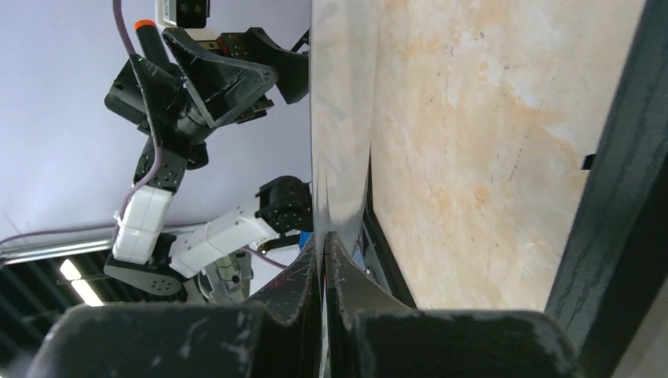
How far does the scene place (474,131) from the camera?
159 millimetres

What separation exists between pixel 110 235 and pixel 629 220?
107.1 centimetres

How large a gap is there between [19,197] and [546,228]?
109.7cm

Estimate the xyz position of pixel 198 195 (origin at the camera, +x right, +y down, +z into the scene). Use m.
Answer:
(-0.355, 0.011, 0.886)

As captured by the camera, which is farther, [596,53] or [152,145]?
[152,145]

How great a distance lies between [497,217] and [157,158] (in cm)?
40.2

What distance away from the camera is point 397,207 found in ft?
1.052

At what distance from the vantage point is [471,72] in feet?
0.502

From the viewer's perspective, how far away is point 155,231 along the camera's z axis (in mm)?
525

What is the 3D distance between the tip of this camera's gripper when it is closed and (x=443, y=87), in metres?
0.105

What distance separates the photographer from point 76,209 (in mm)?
862

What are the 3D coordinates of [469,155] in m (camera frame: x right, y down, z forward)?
(0.067, -0.018, 0.167)

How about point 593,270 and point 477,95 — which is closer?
point 593,270

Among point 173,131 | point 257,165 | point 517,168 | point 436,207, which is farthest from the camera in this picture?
point 257,165

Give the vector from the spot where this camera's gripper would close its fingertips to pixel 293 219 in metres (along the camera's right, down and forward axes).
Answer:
(-0.061, 0.024, 0.397)

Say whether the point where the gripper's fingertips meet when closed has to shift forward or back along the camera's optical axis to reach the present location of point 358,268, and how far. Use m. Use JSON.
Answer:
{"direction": "back", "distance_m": 0.047}

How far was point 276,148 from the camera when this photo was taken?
2.789ft

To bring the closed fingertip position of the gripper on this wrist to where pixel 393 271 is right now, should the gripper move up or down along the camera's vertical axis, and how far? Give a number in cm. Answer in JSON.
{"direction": "down", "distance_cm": 6.3}

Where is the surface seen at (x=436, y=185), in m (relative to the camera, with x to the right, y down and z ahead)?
(0.065, -0.004, 0.217)

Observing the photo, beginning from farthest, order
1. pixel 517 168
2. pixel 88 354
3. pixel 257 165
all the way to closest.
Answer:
pixel 257 165 → pixel 517 168 → pixel 88 354

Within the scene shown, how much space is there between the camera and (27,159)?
77.0cm

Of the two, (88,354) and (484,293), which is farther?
(484,293)

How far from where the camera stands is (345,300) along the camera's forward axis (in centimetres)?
7.6

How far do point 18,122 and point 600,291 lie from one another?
99.3 cm

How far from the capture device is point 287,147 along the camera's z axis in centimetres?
85.3

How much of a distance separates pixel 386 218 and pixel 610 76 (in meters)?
0.294

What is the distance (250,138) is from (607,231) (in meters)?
0.794
